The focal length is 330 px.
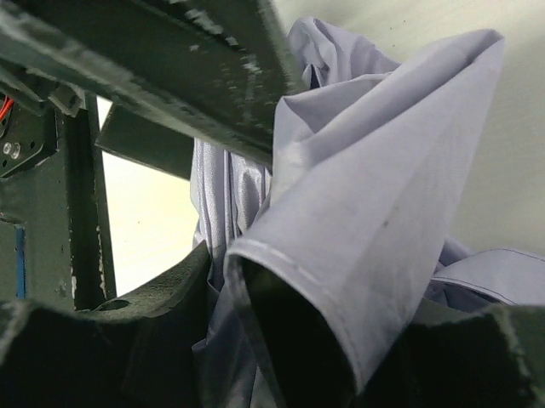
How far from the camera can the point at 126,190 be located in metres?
0.234

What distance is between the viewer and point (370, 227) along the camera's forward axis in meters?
0.071

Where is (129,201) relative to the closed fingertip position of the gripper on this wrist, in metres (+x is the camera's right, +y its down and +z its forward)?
(-0.097, -0.019, 0.081)

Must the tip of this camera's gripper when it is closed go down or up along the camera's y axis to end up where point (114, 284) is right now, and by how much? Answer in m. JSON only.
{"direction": "down", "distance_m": 0.039}

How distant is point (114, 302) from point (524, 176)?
157 mm

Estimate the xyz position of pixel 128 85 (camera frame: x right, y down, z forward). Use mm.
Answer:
(-32, -27, 75)

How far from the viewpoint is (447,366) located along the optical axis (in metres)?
0.042

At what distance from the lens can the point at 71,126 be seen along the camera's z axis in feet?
0.895

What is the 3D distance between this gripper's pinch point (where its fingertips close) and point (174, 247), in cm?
8.3

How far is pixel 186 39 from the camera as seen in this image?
0.079 meters

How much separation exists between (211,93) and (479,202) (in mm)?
123

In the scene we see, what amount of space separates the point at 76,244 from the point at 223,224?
17.9 centimetres

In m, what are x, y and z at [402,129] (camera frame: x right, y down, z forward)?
(0.031, -0.018, 0.079)

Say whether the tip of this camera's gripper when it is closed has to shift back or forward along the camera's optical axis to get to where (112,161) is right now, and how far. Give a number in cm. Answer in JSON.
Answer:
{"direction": "forward", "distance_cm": 9.5}

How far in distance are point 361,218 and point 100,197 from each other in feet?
0.757

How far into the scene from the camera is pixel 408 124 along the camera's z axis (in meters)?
0.080

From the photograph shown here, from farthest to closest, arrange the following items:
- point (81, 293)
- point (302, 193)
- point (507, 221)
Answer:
point (81, 293)
point (507, 221)
point (302, 193)

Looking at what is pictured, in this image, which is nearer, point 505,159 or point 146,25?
point 146,25

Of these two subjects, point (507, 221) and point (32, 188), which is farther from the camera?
point (32, 188)

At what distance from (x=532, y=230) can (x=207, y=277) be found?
0.129 metres

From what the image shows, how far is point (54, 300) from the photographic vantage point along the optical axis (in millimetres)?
243

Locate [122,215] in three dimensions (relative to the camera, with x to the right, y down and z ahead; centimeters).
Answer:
(-10.3, 0.8, 23.1)

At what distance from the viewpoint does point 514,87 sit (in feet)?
0.468

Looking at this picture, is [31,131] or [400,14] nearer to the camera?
[400,14]

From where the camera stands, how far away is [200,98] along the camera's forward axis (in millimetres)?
82

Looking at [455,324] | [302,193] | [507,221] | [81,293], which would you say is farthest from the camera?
[81,293]

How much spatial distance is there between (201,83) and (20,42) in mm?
36
